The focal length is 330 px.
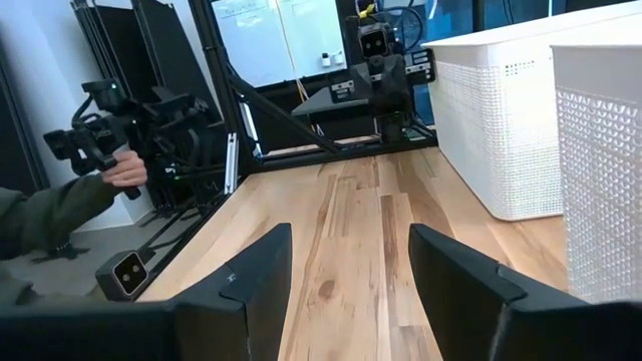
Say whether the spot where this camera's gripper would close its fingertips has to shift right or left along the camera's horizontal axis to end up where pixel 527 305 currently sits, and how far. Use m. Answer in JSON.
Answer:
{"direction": "right", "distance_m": 0.026}

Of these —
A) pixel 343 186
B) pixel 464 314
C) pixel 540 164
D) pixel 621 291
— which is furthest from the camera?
pixel 343 186

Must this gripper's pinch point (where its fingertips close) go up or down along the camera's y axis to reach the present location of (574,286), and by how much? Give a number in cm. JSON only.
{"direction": "down", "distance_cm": 5.6}

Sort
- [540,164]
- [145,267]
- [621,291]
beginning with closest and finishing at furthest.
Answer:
[621,291]
[540,164]
[145,267]

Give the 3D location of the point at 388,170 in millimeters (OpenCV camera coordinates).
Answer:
(131, -23, 665)

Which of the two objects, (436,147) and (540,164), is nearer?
(540,164)

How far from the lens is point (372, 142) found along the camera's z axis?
0.813 m

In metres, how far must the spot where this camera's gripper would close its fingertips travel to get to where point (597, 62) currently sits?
0.152

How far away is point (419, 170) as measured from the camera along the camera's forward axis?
2.068ft

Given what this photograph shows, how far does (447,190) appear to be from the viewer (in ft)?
1.748

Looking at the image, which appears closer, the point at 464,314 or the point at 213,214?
the point at 464,314

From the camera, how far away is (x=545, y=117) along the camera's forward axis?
1.138ft

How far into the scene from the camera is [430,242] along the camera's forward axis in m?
0.089

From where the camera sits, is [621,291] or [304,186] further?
[304,186]

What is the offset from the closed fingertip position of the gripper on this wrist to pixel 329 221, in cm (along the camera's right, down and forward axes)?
(-0.3, 4.3, 40.7)

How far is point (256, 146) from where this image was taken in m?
0.856

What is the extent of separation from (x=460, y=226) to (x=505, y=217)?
0.054 meters

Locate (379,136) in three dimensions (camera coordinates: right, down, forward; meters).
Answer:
(0.138, -0.114, 0.812)

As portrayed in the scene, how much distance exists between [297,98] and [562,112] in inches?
146.18

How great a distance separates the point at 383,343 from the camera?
283 millimetres

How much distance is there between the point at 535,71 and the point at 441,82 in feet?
0.670

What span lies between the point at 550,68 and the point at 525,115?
50mm

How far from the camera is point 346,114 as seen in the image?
1288mm

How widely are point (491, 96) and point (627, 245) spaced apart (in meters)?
0.224

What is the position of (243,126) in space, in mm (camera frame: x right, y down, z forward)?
(-206, -141, 822)

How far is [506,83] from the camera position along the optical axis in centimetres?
33.3

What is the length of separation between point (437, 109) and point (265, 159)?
46.7 centimetres
